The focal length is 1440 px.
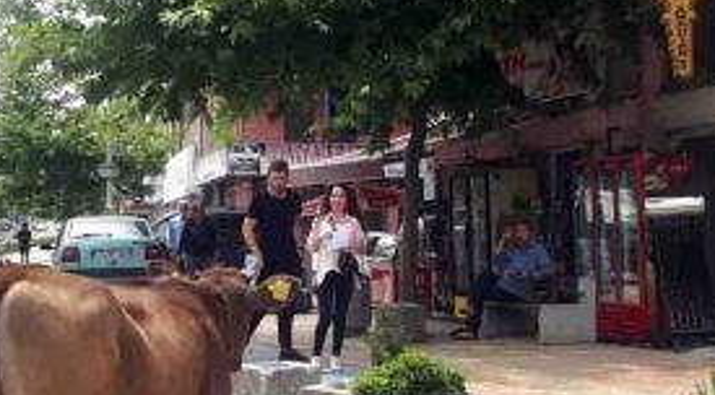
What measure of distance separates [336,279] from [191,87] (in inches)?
172

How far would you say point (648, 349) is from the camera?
15.0 m

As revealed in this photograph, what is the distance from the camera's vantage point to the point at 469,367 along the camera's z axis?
13.7 metres

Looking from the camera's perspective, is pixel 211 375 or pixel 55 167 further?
pixel 55 167

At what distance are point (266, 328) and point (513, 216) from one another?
359cm

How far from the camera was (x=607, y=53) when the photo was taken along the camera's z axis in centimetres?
1590

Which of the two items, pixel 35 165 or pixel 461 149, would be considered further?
pixel 35 165

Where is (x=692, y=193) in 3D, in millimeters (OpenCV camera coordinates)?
(3786, -45, 16093)

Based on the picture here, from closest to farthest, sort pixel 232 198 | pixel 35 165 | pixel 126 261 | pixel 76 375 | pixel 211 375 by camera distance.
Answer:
pixel 76 375 → pixel 211 375 → pixel 126 261 → pixel 232 198 → pixel 35 165

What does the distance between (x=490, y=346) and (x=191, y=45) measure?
4612 millimetres

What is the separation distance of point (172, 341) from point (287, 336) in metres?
7.70

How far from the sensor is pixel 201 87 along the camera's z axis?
16.6 m

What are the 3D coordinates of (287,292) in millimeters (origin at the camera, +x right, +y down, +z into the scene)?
(-289, 393, 5944)

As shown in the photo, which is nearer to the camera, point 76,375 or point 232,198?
point 76,375

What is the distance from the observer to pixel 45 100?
46393 millimetres

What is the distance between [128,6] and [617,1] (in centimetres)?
533

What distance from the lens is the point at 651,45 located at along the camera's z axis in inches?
656

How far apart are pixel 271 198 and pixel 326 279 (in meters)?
0.99

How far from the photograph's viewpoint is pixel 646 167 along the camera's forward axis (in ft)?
50.5

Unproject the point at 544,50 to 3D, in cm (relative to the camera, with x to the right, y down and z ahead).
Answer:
(244, -191, 1869)

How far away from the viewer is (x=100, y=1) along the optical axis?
15.7 m

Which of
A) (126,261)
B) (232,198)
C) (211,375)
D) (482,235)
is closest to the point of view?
(211,375)

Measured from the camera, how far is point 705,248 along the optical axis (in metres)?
15.8
